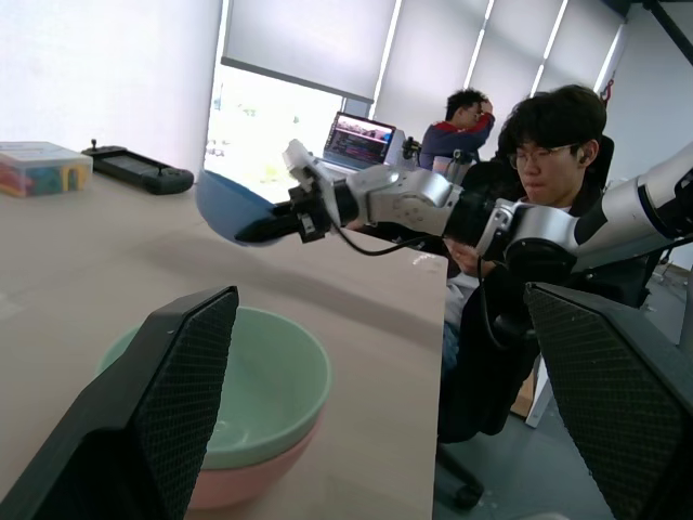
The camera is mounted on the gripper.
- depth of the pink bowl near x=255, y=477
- 8.3 inches
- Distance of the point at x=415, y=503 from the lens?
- 10.8 inches
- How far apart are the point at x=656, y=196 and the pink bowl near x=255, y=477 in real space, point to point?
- 15.2 inches
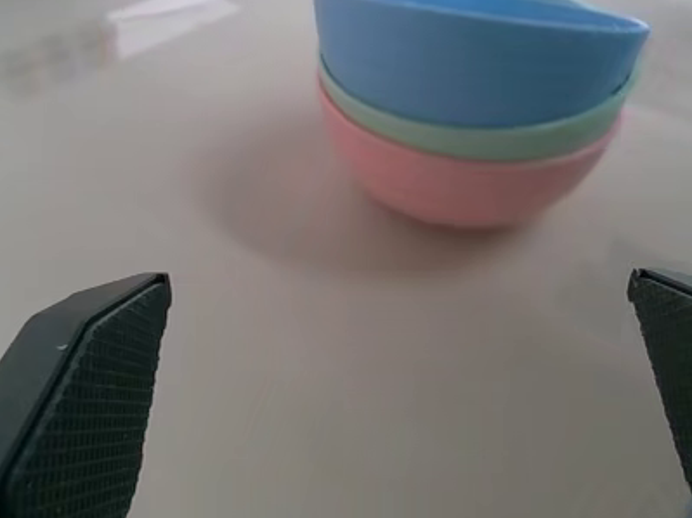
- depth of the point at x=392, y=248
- 11.4 inches
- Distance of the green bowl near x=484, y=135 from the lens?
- 9.2 inches
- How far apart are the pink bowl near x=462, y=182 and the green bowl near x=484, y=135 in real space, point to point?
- 0.8 inches
